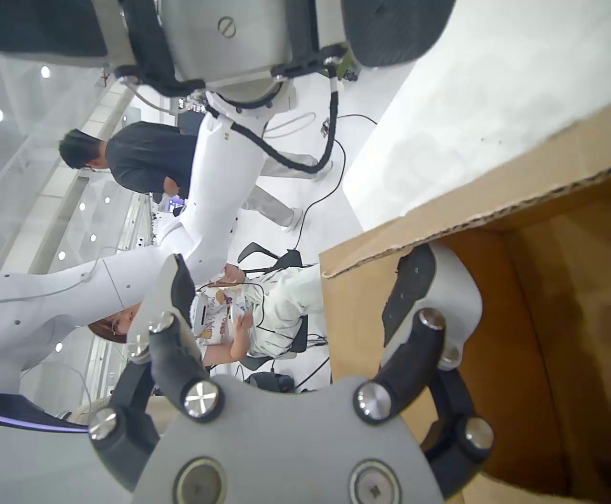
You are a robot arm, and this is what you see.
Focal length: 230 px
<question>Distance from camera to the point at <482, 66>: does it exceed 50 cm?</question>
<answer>no</answer>
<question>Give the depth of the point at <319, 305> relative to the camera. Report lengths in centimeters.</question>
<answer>79.0 cm</answer>
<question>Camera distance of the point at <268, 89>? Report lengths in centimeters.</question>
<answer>15.4 cm</answer>
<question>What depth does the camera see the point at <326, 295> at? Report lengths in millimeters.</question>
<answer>289 mm</answer>
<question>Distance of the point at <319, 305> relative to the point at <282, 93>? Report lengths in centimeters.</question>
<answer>69.8 cm</answer>
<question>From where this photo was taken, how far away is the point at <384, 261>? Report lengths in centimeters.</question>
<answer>22.5 cm</answer>
